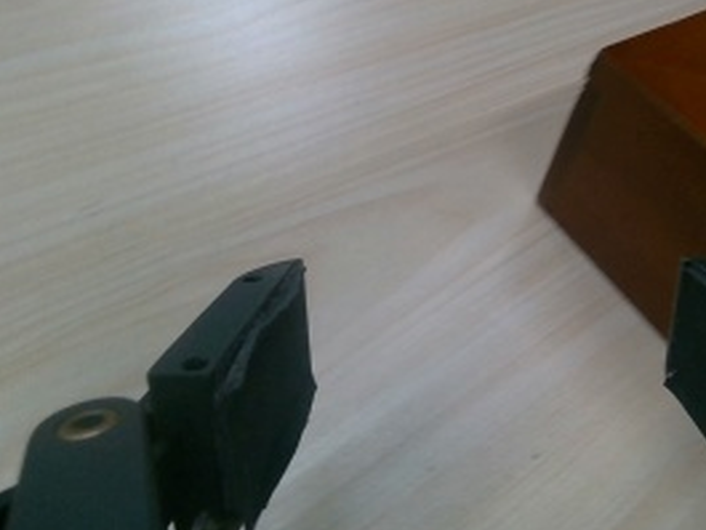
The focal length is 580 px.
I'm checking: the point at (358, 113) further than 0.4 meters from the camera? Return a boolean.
false
